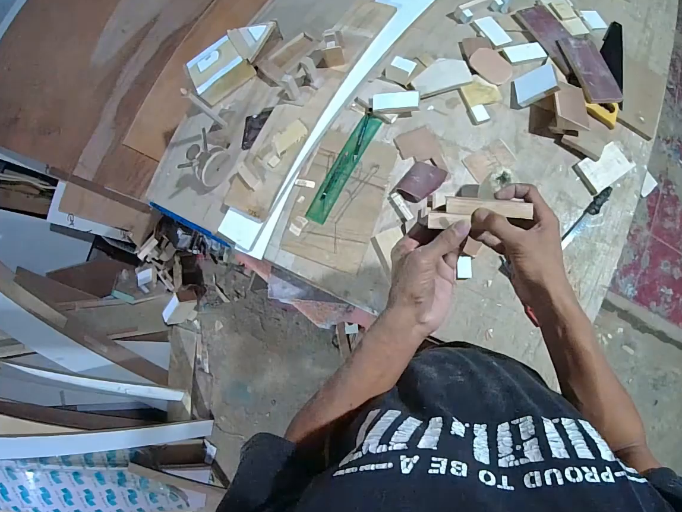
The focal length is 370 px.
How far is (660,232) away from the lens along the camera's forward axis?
108.1cm

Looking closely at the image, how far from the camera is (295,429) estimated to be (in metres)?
0.387

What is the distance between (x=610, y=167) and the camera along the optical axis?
0.623 m

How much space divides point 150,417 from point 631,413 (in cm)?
196.6

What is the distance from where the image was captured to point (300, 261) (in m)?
0.769

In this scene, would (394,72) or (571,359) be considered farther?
(394,72)

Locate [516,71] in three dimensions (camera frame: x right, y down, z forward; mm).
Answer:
(391, -472, 740)

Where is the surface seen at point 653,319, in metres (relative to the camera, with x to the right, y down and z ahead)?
(1.233, 0.222, 1.051)

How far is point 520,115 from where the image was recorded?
702mm

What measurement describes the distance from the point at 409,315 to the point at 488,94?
590 mm

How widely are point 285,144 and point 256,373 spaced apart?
1.110 meters

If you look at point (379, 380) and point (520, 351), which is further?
point (520, 351)

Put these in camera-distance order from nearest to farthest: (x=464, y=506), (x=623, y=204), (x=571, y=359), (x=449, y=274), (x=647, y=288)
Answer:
1. (x=464, y=506)
2. (x=571, y=359)
3. (x=449, y=274)
4. (x=623, y=204)
5. (x=647, y=288)

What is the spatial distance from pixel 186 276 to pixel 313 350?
2.333 feet

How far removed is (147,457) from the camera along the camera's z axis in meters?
1.165

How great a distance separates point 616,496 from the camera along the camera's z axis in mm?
152

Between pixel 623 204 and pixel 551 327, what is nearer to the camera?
pixel 551 327

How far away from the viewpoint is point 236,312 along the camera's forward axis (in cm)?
160.6

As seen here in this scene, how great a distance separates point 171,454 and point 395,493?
5.552ft

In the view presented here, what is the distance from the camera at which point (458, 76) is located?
0.718 metres

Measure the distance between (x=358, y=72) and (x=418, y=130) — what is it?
0.202 m

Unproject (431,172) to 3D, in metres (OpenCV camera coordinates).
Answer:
(0.173, -0.168, 0.699)

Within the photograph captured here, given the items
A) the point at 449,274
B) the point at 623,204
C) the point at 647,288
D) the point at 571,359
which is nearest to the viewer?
the point at 571,359
